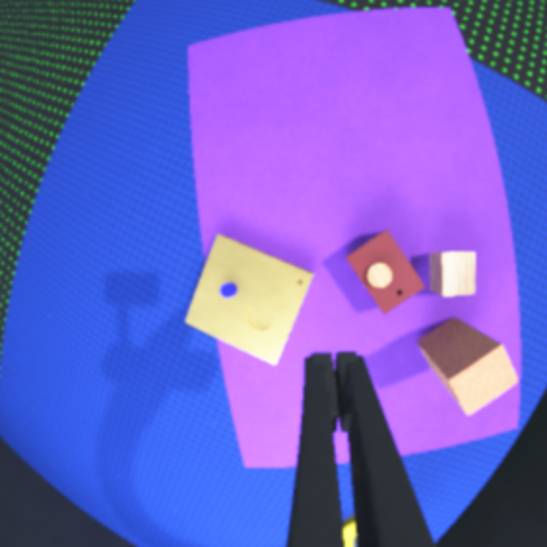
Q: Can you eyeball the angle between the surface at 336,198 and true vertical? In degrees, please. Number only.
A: 90
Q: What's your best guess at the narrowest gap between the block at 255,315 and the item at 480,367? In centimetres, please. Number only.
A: 14.4
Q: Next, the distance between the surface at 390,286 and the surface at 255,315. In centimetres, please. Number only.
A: 15.8
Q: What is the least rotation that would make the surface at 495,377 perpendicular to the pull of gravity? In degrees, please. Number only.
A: 0
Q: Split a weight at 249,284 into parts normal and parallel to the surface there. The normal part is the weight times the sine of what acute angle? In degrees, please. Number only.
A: 90
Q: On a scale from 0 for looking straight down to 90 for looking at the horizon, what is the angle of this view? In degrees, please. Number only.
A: 11
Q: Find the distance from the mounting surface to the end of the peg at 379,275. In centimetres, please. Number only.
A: 0.9
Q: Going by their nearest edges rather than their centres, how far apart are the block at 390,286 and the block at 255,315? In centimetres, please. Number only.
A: 3.9
